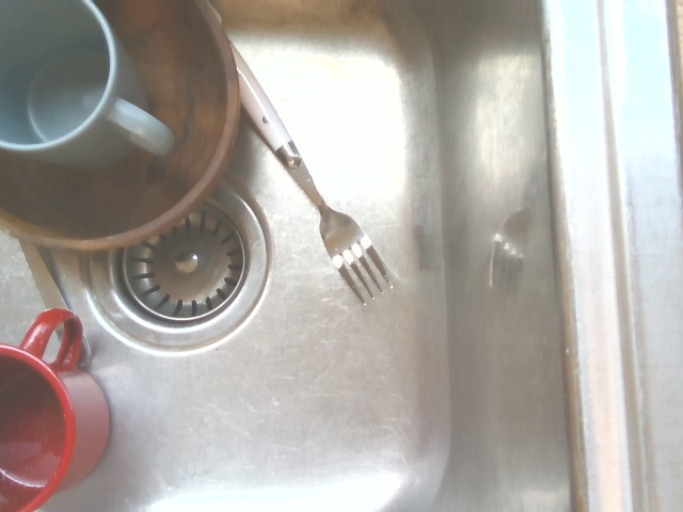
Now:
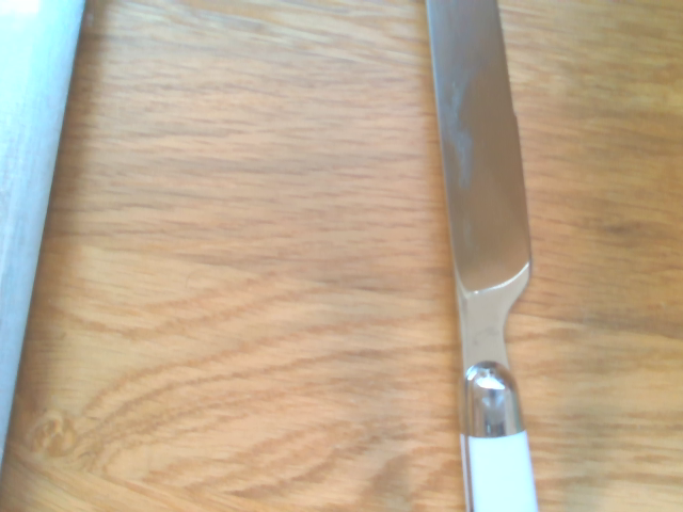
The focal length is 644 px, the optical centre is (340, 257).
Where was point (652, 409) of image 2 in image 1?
out of view
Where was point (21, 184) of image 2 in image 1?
out of view
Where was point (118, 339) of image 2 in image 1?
out of view
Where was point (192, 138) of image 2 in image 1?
out of view
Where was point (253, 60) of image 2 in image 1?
out of view
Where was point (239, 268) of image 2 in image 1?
out of view
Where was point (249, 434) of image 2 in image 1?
out of view
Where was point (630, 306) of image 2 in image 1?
out of view
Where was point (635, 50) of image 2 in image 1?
out of view
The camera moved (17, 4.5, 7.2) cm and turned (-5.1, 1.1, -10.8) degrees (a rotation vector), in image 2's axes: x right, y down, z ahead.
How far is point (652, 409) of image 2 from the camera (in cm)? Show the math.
In image 1: out of view, so can't triangulate
Depth by eye ≈ 14.1 cm
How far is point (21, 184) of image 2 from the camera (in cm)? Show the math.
In image 1: out of view, so can't triangulate
Depth by eye ≈ 12.9 cm
